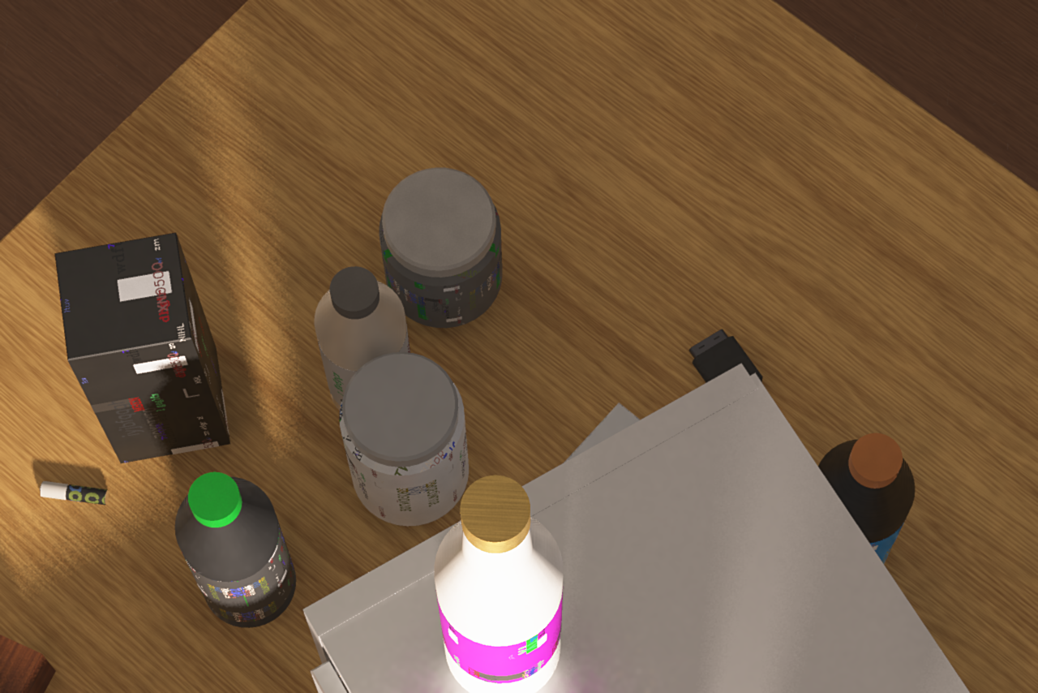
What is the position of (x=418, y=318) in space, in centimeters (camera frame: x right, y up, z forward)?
(-6.9, 1.9, 157.0)

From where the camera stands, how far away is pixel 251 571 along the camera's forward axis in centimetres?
139.9

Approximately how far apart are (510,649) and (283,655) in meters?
0.440

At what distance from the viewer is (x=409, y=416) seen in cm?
142.0

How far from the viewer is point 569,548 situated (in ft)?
3.991

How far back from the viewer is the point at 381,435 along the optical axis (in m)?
1.415

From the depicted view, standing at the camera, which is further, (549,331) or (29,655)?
(549,331)

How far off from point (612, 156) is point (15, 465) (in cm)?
46.5

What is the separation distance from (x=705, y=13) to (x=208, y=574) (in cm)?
57.0

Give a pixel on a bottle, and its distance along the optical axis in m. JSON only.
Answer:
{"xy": [499, 591], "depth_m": 1.034}

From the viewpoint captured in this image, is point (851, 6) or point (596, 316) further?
point (851, 6)

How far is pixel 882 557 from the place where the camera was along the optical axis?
1459 mm

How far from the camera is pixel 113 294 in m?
1.386

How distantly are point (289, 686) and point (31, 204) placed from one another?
0.980 meters

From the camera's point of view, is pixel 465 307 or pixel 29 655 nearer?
pixel 29 655

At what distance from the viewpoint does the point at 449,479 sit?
4.831 feet

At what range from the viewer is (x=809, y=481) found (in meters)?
1.229

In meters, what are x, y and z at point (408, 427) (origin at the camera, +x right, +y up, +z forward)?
(-0.068, -0.050, 1.417)
